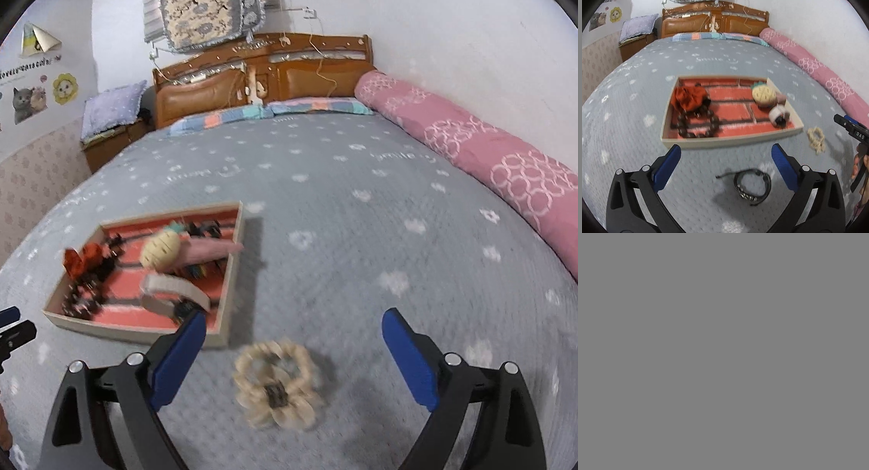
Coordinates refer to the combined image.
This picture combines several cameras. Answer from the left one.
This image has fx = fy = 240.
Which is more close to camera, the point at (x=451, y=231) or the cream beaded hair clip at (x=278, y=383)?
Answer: cream beaded hair clip at (x=278, y=383)
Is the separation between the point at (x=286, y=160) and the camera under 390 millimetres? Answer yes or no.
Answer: No.
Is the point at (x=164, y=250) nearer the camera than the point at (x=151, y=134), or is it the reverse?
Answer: point at (x=164, y=250)
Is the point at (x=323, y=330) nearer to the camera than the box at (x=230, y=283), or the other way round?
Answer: point at (x=323, y=330)
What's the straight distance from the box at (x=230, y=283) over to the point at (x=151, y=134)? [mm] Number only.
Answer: 1730
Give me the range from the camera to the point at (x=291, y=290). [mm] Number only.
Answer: 268
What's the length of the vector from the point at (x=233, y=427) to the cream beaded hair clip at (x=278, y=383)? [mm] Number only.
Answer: 60
